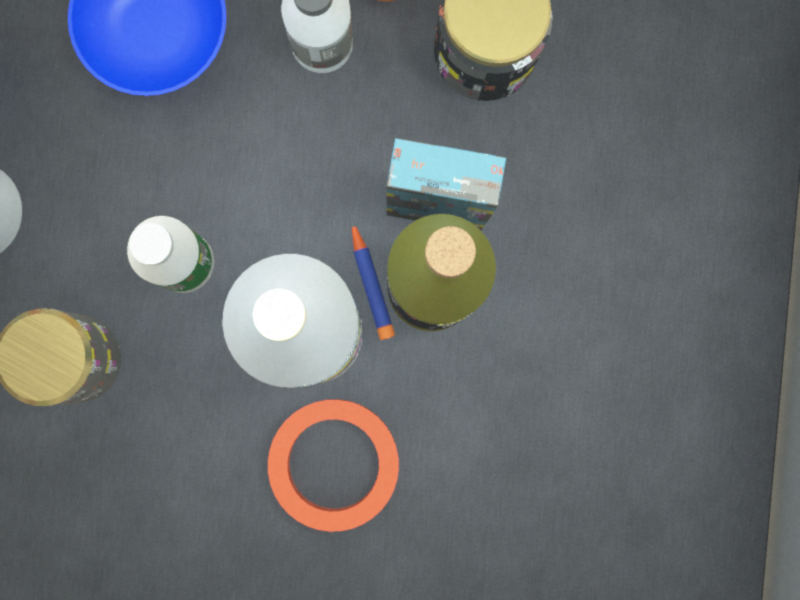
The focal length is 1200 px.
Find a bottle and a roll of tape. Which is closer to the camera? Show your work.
Bottle: pixel (439, 272), depth ≈ 72.5 cm
Roll of tape: pixel (310, 509), depth ≈ 99.0 cm
Compare the depths: 72.5 < 99.0
Closer to the camera: bottle
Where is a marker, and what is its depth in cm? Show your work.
Position in the image: (371, 286)
Edges: (351, 220), (387, 337)
Size in pixels = √((387 − 351)² + (337 − 220)²) = 122 px
Actual size ≈ 10.5 cm
Distance from the camera = focal length × actual size ÷ size in pixels = 1200 × 10.5 ÷ 122 = 103.3 cm
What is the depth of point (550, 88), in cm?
103.9
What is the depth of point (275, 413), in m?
1.02
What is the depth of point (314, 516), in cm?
99.0
